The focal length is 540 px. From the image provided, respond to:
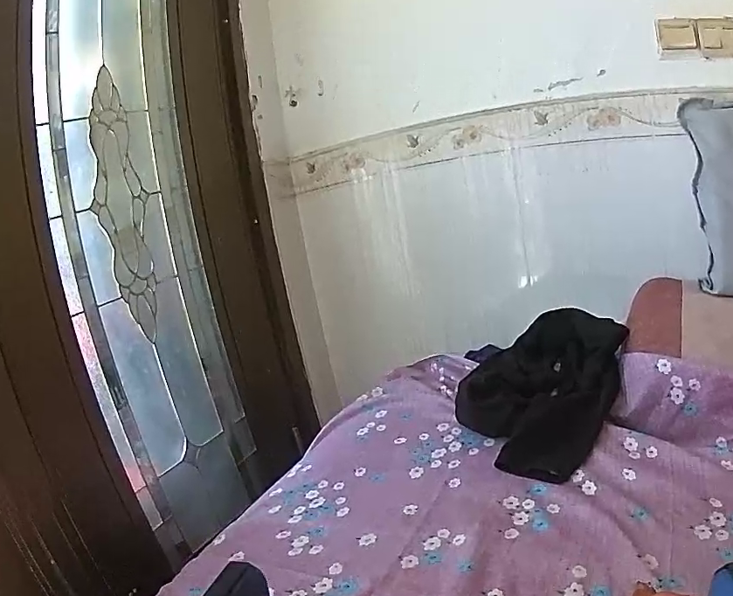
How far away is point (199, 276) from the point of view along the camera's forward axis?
3.881 ft

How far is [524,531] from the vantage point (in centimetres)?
59.4

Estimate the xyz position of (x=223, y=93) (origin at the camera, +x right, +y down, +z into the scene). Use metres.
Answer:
(-0.373, -0.519, 1.247)

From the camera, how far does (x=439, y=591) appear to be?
521 mm

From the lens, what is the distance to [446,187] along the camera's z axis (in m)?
1.193

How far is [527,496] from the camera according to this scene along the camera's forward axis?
26.24 inches

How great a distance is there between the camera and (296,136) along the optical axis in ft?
4.518

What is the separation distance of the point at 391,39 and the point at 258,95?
1.200 feet

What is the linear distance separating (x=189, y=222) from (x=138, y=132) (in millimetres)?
242

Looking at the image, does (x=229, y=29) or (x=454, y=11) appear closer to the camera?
(x=454, y=11)

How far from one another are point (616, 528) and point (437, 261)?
2.628 ft

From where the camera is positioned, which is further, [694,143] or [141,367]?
[141,367]

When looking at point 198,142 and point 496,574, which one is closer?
point 496,574

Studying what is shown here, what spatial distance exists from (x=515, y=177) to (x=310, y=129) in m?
0.556

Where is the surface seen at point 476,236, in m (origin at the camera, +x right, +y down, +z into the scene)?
(0.241, -0.141, 1.182)

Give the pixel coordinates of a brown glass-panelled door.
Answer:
(51,251)

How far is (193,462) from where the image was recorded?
1112 millimetres

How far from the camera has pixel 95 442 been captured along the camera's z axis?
898 mm
